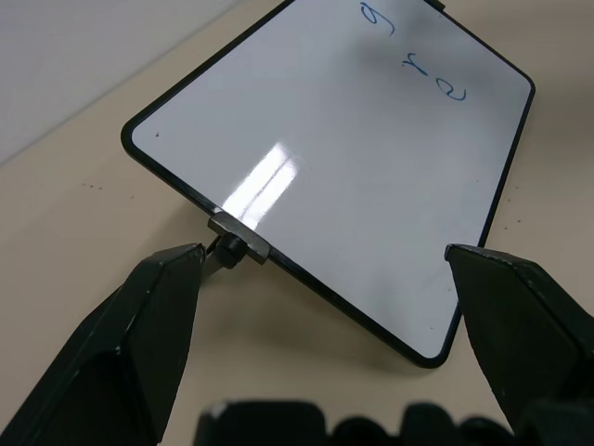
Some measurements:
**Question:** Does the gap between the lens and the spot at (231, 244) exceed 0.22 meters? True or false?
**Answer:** false

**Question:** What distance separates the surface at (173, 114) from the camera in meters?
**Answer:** 0.187

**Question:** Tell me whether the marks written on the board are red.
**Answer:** No, they are blue

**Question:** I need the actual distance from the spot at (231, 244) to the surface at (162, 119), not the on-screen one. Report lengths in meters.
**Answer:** 0.075

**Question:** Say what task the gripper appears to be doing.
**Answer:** Reaching toward a framed board

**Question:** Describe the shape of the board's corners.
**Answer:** Rounded

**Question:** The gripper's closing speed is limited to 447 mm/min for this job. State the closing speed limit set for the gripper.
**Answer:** The gripper's closing speed limit is 447 mm/min.

